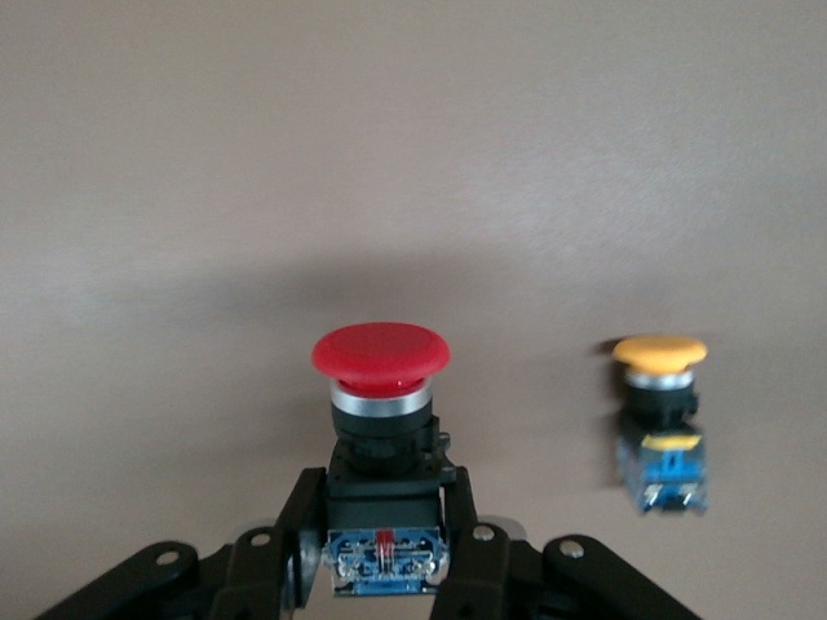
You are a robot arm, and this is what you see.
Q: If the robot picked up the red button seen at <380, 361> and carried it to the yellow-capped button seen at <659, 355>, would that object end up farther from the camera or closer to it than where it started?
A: farther
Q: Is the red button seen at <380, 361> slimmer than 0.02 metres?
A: no
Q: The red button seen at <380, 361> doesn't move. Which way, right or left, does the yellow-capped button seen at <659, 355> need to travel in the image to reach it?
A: left
